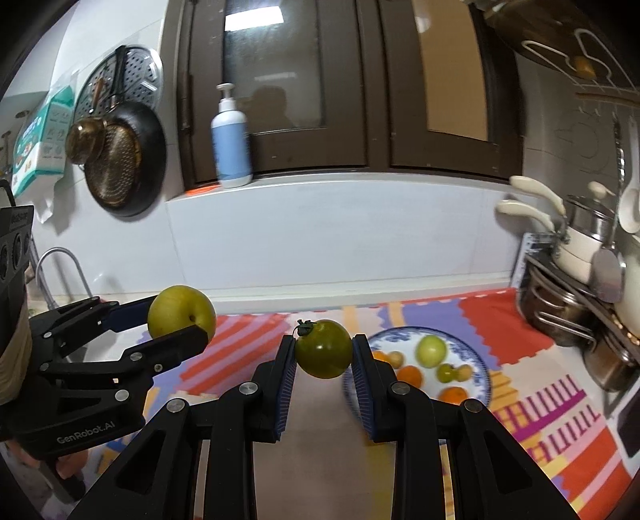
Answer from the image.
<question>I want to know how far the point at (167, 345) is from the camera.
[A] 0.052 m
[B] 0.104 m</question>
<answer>[B] 0.104 m</answer>
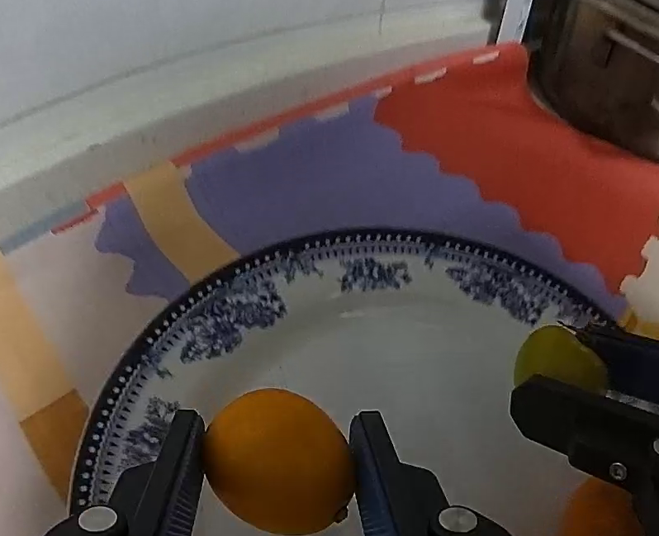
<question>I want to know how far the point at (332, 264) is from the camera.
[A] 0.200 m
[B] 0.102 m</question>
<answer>[A] 0.200 m</answer>
